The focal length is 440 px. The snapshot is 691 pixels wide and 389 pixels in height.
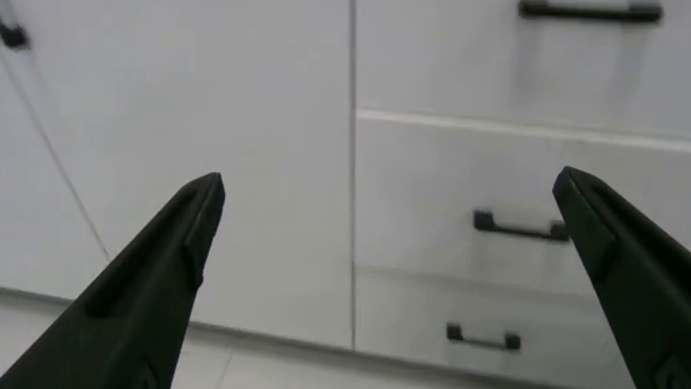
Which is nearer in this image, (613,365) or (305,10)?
(305,10)

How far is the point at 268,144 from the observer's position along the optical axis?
474mm

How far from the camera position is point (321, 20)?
387 mm

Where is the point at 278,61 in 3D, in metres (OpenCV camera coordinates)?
(-0.062, -0.123, 0.416)

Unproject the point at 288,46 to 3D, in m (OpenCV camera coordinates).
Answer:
(-0.051, -0.133, 0.406)

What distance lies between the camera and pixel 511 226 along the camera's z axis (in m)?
0.472

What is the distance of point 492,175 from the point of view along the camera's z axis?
441 mm

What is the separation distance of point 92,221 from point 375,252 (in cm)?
38.5

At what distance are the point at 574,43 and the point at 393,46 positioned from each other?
14.7cm

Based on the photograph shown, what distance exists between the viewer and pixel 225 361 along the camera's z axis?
2.460 feet

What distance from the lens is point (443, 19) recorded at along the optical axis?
0.366 metres

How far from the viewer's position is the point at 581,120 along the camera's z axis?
0.393 metres

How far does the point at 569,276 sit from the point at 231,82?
0.428 m

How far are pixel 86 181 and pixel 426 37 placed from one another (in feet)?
1.468

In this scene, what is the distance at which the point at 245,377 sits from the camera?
0.731m

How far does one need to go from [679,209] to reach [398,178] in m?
0.279

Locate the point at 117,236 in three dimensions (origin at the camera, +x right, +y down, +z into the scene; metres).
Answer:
(-0.312, 0.058, 0.614)

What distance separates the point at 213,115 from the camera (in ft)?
1.529

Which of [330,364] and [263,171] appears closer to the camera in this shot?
[263,171]

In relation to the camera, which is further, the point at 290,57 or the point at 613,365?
the point at 613,365

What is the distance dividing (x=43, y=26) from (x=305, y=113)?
0.269 meters
